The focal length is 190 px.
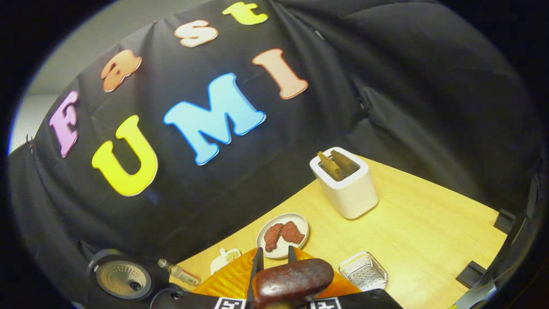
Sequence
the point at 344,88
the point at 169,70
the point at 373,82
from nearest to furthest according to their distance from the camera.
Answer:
the point at 169,70 < the point at 373,82 < the point at 344,88

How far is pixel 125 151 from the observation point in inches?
22.79

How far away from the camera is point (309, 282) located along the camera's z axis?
58 millimetres

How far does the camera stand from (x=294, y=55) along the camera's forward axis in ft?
2.709

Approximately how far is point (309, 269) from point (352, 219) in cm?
50.6

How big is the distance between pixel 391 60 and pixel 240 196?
3.329 feet

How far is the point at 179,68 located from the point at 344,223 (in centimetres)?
95.0

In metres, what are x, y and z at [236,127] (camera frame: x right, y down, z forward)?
(-0.162, -0.132, 0.751)

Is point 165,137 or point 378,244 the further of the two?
point 165,137

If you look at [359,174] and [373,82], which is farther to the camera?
[373,82]

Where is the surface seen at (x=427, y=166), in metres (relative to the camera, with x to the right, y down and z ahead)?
(0.771, 0.038, 0.673)

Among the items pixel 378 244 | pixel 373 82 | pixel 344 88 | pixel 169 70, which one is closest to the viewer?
pixel 378 244

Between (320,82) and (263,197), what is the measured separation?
71.9 cm

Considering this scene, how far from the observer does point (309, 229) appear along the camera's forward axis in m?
0.544

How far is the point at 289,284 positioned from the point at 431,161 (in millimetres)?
974

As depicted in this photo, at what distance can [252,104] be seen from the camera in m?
0.768

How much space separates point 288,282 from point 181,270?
2.255 feet

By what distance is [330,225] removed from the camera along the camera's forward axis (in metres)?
0.514

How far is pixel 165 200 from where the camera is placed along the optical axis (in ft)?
2.180

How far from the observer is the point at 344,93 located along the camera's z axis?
0.874 m

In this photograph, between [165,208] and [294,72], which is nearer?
[165,208]

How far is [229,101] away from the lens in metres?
0.734

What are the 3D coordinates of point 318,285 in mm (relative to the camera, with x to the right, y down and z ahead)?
(19, 63, 57)
